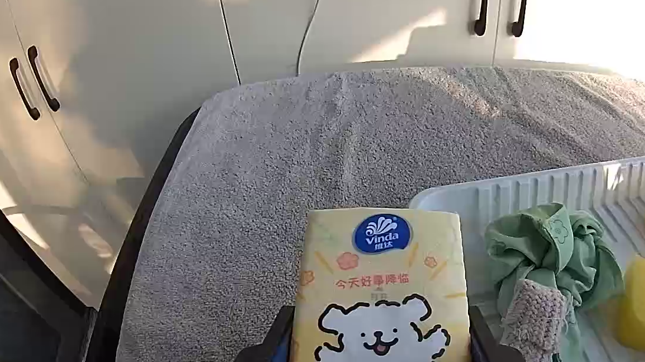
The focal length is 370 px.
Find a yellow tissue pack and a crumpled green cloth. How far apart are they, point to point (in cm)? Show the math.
Yellow tissue pack: pixel (377, 318), depth ~ 10.0 cm
Crumpled green cloth: pixel (551, 252), depth ~ 17.7 cm
Gap across the image ~ 9.3 cm
Depth gap = 17.7 - 10.0 = 7.7 cm
Straight-line distance = sqrt(gap across the image**2 + depth gap**2) = sqrt(9.3**2 + 7.7**2) = 12.1 cm
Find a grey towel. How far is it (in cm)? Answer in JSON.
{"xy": [321, 153], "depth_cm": 30.4}
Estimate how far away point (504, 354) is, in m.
0.089
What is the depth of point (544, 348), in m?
0.146
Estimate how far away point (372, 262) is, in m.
0.109
